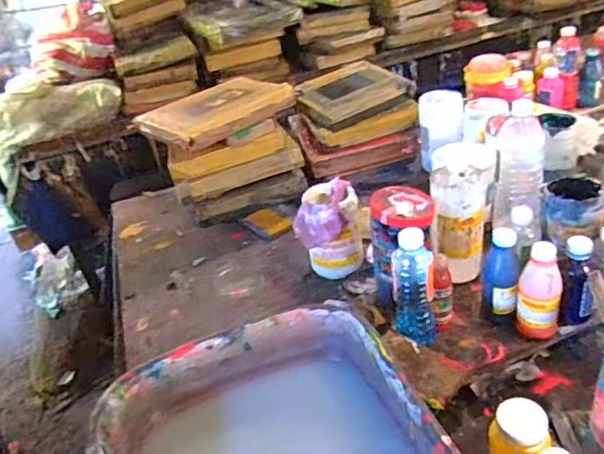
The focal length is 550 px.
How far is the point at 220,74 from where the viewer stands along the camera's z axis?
1.913 metres

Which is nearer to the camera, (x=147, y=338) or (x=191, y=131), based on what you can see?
(x=147, y=338)

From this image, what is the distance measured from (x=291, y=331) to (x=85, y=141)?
1.387m

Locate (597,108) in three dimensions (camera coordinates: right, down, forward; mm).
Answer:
(783, -313, 1416)

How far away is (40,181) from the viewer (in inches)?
72.58

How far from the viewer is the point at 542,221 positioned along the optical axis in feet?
2.735

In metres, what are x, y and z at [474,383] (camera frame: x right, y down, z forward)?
(0.226, 0.206, 0.709)

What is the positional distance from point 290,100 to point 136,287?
50.0 centimetres

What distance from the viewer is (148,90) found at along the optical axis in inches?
70.96

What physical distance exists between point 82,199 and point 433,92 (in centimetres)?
126.0

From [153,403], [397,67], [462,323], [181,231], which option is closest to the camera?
[153,403]

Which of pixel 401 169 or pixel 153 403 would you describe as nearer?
pixel 153 403

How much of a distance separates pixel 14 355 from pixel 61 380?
400mm

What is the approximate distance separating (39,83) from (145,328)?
1269mm

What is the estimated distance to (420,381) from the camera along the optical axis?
0.703m

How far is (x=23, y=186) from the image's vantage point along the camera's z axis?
72.51 inches

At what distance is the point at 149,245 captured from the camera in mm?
1207

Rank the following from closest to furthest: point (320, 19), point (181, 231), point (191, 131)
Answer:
1. point (191, 131)
2. point (181, 231)
3. point (320, 19)

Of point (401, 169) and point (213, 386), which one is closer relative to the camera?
point (213, 386)

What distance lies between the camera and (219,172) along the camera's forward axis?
116.9 centimetres

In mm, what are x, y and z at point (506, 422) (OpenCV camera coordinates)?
(210, 201, 552)

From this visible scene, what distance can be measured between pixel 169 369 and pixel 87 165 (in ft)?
4.523

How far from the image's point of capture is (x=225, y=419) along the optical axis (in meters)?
0.653
